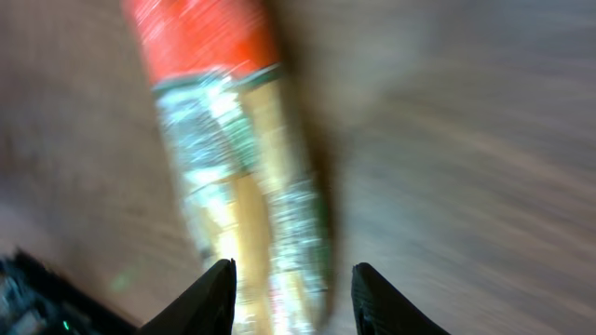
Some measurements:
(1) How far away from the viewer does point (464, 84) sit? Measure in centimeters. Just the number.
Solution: 14
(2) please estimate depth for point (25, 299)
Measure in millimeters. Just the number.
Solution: 382
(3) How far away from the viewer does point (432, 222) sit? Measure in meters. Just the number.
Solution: 0.17
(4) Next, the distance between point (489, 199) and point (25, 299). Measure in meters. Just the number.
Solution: 0.52
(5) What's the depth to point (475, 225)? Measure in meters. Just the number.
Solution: 0.16
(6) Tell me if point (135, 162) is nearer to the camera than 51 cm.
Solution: Yes
